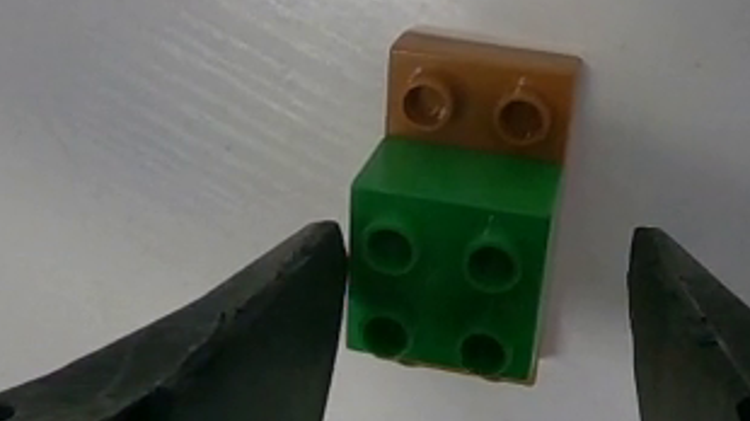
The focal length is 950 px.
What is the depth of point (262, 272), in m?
0.117
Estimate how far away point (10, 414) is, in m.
0.076
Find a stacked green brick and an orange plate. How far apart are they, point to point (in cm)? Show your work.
Stacked green brick: at (456, 277), depth ≈ 15.1 cm
Orange plate: at (480, 95), depth ≈ 15.8 cm
Offset across the image ≈ 2.9 cm
Depth offset = 15.8 - 15.1 = 0.7 cm
Straight-line distance = √(offset across the image² + depth offset²) = √(2.9² + 0.7²) = 3.0 cm
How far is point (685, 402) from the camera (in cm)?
9.7
